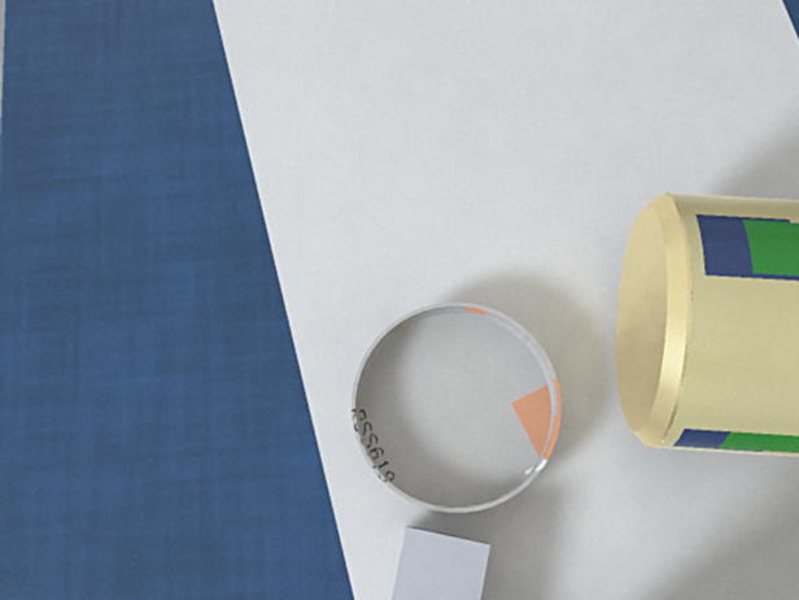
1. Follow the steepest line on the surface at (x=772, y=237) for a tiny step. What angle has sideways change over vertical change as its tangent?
64 degrees
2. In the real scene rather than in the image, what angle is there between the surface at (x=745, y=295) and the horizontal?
0 degrees
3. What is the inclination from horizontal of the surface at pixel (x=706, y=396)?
45 degrees
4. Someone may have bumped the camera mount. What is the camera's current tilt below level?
76 degrees
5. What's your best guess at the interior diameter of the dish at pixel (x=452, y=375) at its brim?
6 centimeters
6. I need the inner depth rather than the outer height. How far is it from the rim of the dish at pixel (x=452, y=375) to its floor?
1 centimeter
